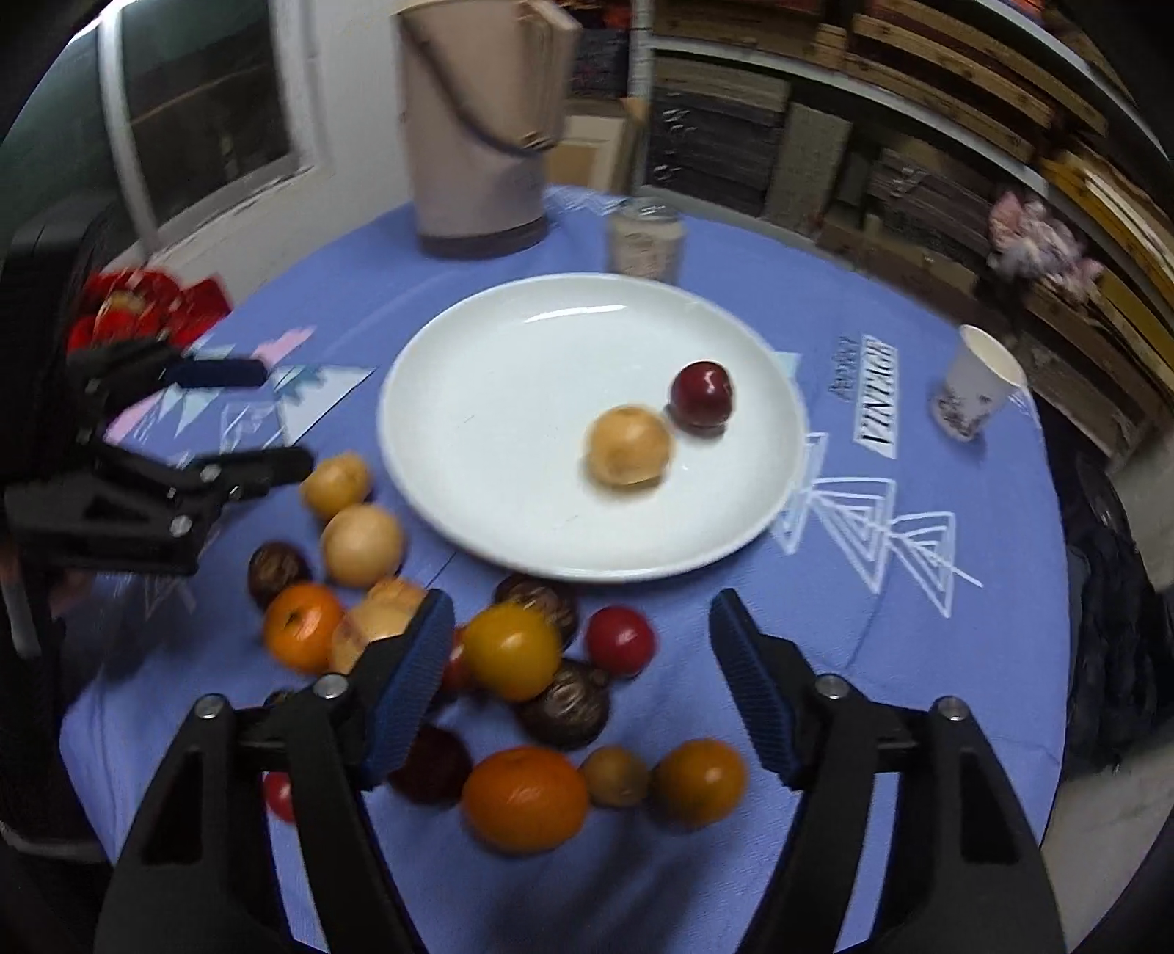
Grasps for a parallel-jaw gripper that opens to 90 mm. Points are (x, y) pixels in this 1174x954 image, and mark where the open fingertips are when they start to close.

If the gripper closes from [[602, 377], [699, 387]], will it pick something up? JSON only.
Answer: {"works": false, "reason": "slips"}

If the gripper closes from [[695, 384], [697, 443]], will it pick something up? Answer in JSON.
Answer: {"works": true}

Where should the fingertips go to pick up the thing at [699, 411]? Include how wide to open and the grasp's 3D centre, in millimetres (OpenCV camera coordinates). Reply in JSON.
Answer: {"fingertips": [[646, 393], [743, 408]], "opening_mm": 64, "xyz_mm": [73, -52, 275]}

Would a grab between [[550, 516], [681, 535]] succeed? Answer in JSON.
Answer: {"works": false, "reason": "misses"}

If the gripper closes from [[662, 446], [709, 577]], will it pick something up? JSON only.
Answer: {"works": false, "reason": "finger_hits_object"}

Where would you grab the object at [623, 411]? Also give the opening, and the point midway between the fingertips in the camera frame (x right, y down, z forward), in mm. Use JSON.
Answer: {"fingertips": [[566, 454], [686, 474]], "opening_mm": 67, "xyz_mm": [25, -10, 245]}

